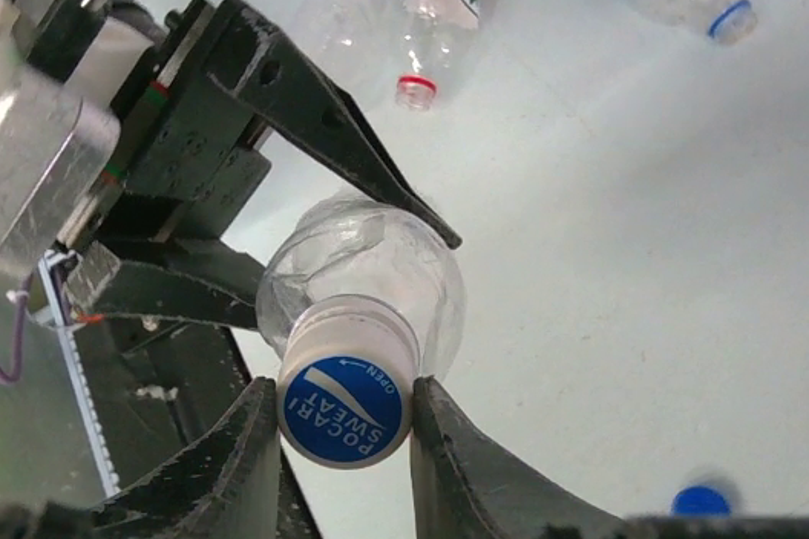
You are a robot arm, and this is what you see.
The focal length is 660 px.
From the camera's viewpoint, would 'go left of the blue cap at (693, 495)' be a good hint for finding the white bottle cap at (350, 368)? yes
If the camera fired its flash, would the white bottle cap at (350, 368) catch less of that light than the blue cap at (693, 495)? no
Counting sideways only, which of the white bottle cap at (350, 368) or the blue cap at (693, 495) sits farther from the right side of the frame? the white bottle cap
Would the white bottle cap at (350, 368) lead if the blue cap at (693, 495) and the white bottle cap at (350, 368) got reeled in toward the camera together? yes
